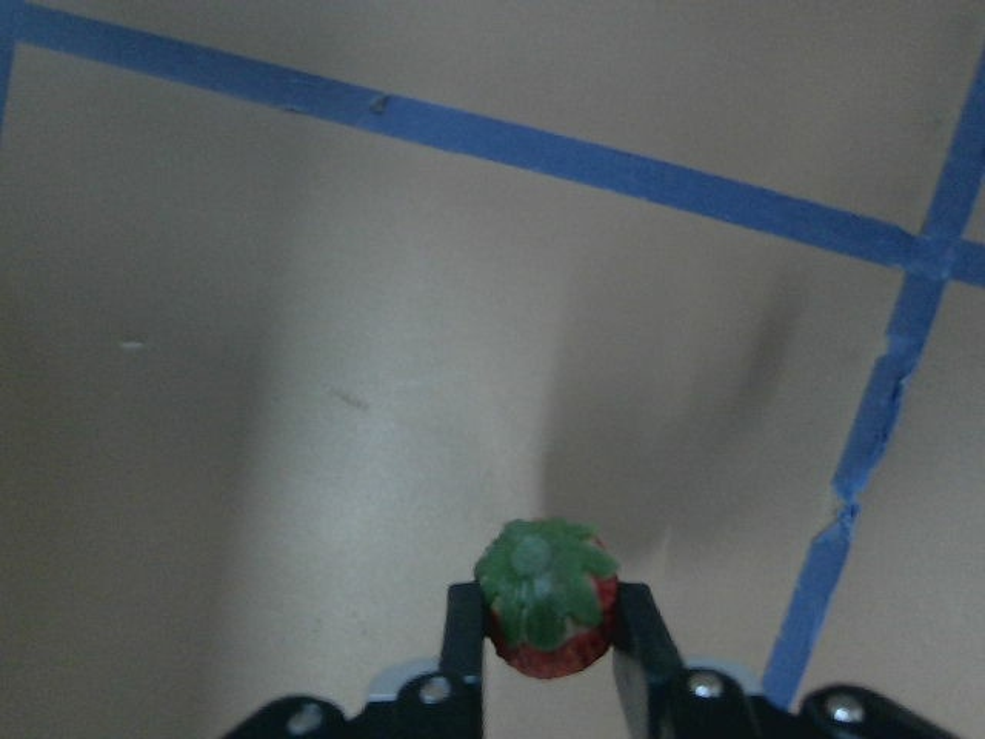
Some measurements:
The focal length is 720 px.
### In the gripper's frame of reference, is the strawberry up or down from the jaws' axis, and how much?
2.0 cm up

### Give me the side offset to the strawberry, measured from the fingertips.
0.2 cm left

